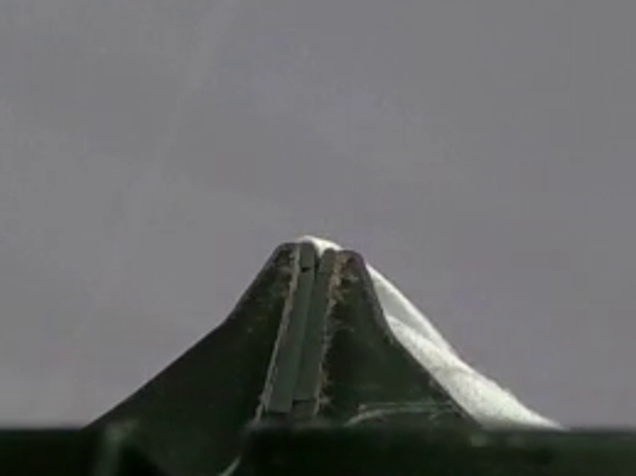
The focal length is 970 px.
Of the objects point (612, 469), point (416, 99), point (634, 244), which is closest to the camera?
point (612, 469)

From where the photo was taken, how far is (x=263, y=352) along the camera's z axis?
10.1 cm

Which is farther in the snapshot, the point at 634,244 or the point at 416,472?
the point at 634,244

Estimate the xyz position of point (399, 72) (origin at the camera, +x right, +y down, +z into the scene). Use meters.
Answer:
(0.047, -0.096, 0.553)

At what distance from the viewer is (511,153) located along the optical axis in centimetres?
58.8

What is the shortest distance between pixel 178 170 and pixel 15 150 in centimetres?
8.8

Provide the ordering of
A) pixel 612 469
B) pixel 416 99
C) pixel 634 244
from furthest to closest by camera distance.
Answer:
pixel 634 244 > pixel 416 99 > pixel 612 469

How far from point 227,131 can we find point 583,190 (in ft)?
0.75

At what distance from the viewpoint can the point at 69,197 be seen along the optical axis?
1.791 ft

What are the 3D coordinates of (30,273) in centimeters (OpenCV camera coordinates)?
(-16.4, 1.9, 56.0)

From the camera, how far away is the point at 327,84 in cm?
54.7

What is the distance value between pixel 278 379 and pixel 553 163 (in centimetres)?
52.7

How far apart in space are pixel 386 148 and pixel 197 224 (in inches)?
4.71

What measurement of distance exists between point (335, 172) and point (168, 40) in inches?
4.91

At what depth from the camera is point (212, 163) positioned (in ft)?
1.82

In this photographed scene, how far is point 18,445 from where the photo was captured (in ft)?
0.12

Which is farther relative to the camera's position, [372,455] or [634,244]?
[634,244]

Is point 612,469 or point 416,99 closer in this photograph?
point 612,469

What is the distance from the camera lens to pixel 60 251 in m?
0.56

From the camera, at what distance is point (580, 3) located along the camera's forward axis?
55.7cm

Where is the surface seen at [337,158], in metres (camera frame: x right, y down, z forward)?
(0.012, -0.048, 0.567)

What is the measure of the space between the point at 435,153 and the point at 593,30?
0.393 ft

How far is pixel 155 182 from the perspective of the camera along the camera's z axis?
552 millimetres
